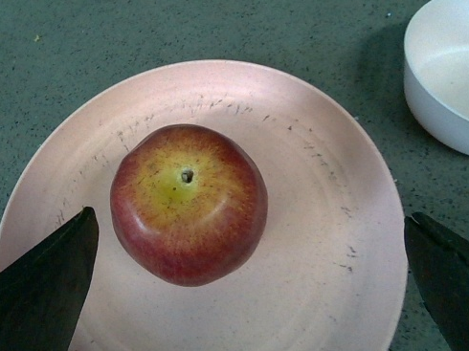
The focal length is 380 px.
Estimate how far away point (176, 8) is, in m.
0.355
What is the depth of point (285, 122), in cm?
25.7
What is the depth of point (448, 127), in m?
0.219
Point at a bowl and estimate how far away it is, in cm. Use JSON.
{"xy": [463, 36], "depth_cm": 27.0}
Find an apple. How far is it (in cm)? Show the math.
Position in the image: (189, 197)
Edge pixels: (133, 149), (245, 261)
Apparent size = √((245 - 133)² + (261 - 149)²) = 158 px
Physical size ≈ 7.4 cm
Distance from the camera = focal length · physical size / apparent size = 380 · 7.4 / 158 = 17.8 cm
